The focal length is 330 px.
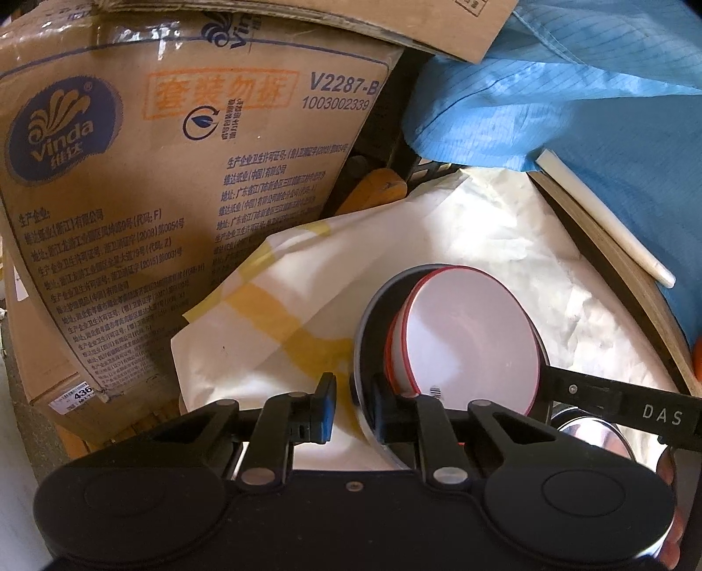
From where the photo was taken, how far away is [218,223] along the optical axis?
16.1 cm

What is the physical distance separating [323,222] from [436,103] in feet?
0.355

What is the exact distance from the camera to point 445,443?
7.1 cm

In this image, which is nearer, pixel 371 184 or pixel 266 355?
pixel 266 355

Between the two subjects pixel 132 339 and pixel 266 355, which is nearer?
pixel 266 355

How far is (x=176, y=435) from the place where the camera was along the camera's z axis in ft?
0.236

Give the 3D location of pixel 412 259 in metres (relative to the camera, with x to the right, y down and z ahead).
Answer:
(0.038, -0.029, 0.218)

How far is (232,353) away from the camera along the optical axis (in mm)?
148

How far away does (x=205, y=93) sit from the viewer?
0.314ft

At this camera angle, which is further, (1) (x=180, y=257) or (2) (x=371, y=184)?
(2) (x=371, y=184)

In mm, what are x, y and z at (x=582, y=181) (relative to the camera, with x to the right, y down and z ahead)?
(244, -131, 273)

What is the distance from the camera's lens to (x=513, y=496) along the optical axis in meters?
0.049

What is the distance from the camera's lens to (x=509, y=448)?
6.6cm

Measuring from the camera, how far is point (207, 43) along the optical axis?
0.078 metres

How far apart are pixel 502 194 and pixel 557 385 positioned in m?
0.236

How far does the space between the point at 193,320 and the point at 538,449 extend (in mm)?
162

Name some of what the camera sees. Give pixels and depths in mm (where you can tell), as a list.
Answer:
- shiny metal dish [588, 433]
- grey outer bowl [366, 333]: 143 mm

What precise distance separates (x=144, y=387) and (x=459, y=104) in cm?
33.6
